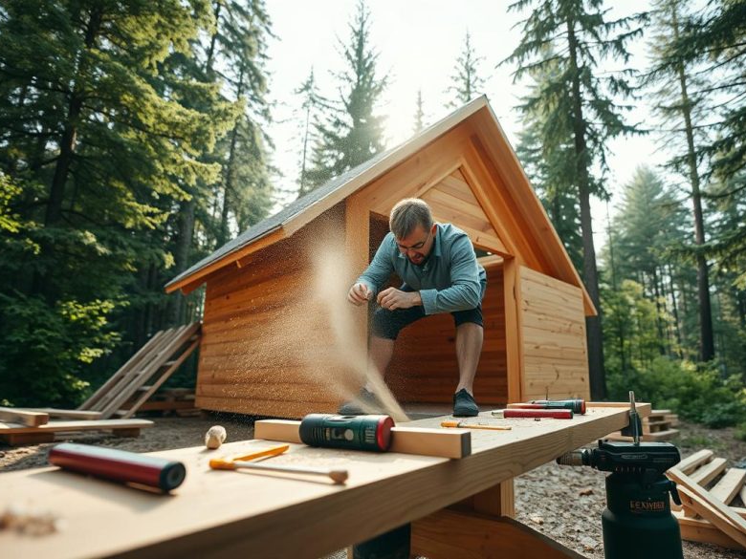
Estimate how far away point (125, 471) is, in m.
0.703
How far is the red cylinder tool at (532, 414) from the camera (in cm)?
196.5
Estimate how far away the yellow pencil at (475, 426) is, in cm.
162.4
